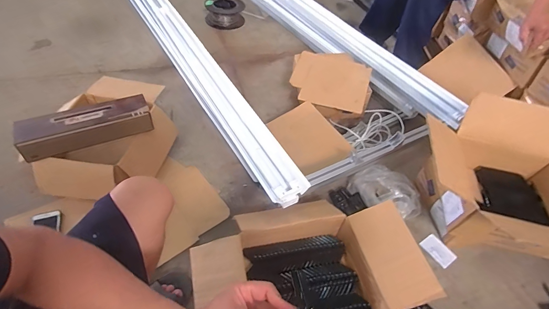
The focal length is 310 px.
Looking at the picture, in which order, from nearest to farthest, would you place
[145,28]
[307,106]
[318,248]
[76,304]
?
[76,304] → [318,248] → [307,106] → [145,28]

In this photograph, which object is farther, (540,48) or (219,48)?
(219,48)

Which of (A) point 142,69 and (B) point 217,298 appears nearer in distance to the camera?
(B) point 217,298

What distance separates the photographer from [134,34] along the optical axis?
1674 mm

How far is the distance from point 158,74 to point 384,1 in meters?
1.234

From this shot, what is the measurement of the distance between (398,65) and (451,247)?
757 millimetres

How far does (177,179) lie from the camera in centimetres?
110.0

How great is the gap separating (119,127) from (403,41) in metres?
1.302

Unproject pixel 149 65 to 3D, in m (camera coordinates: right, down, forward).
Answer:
(-0.623, -0.443, 1.528)

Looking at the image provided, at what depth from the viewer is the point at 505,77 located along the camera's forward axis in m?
1.269

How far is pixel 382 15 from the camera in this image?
1703mm

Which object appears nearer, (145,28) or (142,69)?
(142,69)

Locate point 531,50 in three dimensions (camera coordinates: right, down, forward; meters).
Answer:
(0.901, -0.366, 1.118)

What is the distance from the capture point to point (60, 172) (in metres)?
1.150

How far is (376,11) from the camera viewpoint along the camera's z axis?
5.602ft

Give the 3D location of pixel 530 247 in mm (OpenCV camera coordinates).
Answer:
(682, 247, 857)

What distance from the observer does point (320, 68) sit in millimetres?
1318

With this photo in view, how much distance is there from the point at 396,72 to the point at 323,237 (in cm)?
81.6

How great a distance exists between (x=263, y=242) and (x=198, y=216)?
239 millimetres

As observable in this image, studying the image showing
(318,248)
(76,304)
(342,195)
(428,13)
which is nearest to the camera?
(76,304)

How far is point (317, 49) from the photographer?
1.698m

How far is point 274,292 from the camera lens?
0.436 m

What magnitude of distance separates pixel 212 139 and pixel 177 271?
51.0 cm
